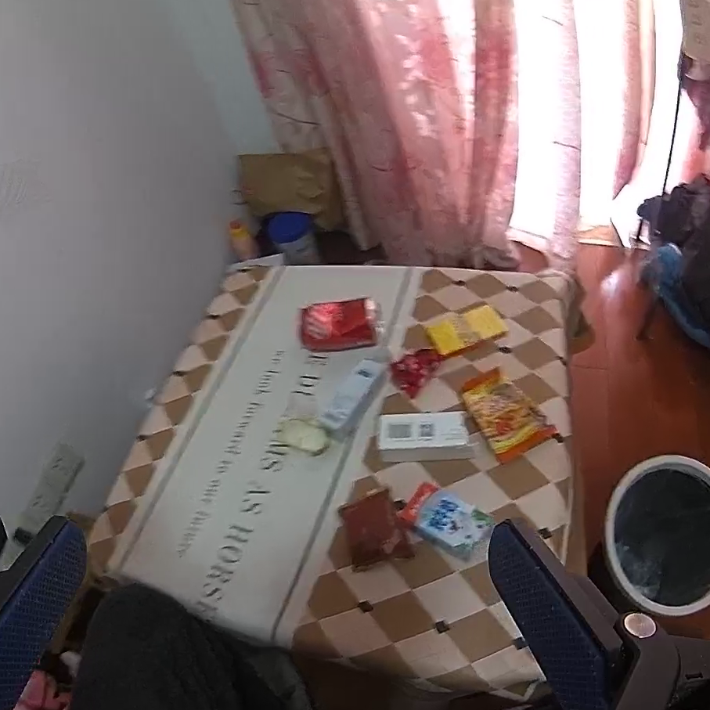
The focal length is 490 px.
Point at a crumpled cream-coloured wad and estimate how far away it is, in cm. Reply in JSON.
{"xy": [304, 436], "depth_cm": 60.8}
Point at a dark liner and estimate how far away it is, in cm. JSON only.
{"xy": [672, 534], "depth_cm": 61.4}
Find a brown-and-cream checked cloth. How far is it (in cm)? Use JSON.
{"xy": [448, 603], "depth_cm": 43.5}
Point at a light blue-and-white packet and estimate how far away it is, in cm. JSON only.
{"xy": [452, 520], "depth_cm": 45.7}
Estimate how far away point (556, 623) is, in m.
0.077
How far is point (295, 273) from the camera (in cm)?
80.8
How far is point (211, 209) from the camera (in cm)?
128.6
